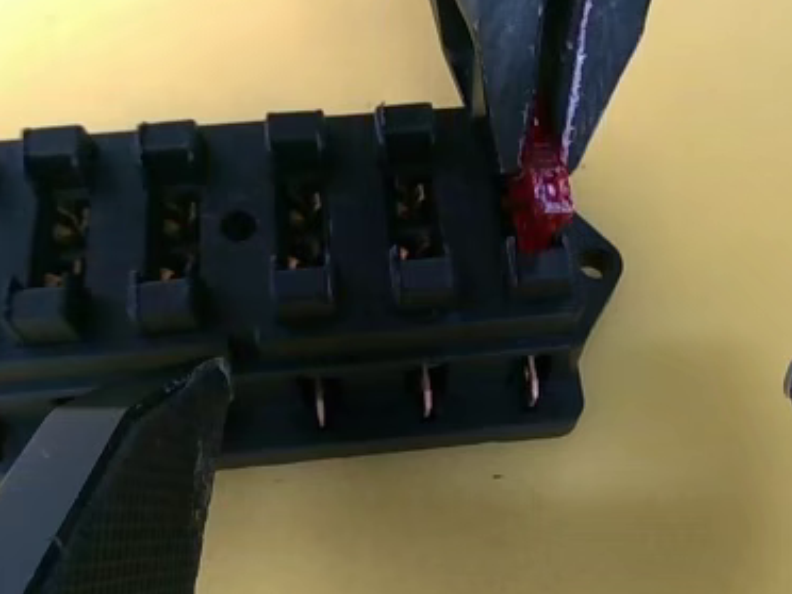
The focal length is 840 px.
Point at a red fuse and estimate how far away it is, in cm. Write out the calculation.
Position in the image: (535, 199)
Endpoints: (530, 127), (547, 245)
Size in pixels = √((547 − 530)² + (245 − 127)²) = 119 px
Actual size ≈ 1.5 cm
Distance from the camera = focal length × actual size / size in pixels = 840 × 1.5 / 119 = 10.6 cm
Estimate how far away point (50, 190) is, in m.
0.12
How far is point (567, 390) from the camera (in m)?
0.12
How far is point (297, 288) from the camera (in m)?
0.10
